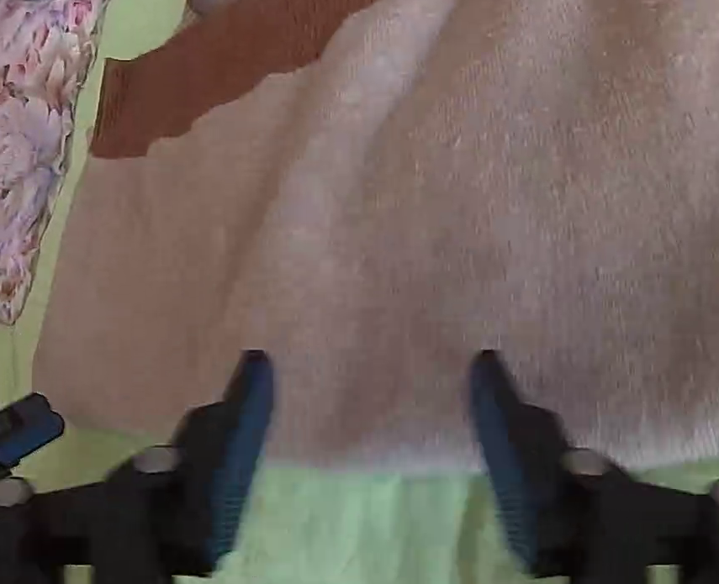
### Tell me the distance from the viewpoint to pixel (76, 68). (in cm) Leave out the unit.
52.4

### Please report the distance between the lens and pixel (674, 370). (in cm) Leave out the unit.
10.7

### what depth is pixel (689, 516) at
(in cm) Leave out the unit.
6.5

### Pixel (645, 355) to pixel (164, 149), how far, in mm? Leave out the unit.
260

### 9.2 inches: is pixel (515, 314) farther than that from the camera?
no

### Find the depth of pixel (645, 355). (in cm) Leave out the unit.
11.2

